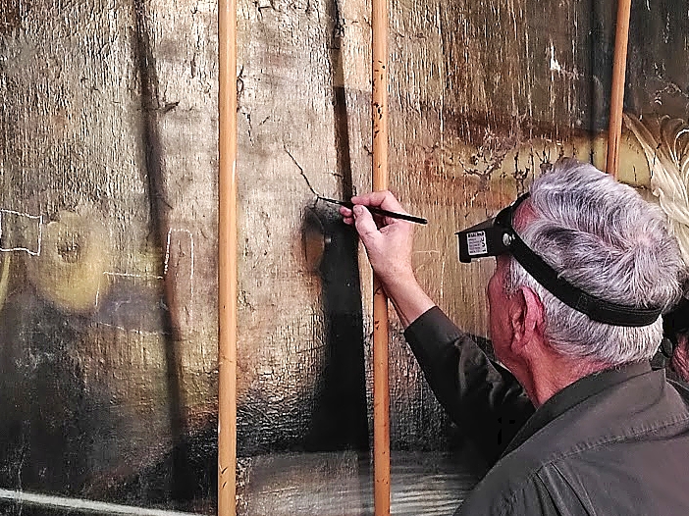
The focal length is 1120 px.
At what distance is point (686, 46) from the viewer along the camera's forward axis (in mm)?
2320

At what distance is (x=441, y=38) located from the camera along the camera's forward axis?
1.83 meters

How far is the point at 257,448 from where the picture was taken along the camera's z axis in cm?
153

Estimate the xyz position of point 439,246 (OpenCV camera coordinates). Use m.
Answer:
(0.15, -0.02, 1.81)

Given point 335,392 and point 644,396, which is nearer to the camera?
point 644,396

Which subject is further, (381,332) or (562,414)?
(381,332)

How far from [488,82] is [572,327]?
711mm

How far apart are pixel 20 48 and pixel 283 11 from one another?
0.41 meters

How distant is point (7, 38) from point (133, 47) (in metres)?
0.16

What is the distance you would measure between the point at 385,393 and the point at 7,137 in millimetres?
620

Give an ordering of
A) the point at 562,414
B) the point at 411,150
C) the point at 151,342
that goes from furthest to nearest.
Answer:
the point at 411,150 → the point at 151,342 → the point at 562,414

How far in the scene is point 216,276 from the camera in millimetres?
1497

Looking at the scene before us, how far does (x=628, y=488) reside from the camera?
44.7 inches

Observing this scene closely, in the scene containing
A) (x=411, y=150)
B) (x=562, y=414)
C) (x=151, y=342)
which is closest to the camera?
(x=562, y=414)

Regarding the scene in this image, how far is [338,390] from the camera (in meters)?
1.64

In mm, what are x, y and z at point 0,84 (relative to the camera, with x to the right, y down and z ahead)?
(-378, -190, 1305)

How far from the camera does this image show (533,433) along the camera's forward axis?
4.02 ft

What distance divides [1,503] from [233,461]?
273 mm

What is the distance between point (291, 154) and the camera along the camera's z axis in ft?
5.26

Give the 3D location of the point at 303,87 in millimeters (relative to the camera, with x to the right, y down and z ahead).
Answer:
(-55, -240, 1624)

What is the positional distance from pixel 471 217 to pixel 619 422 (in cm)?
73

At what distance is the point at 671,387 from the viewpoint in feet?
4.34

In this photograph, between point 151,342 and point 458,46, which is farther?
point 458,46
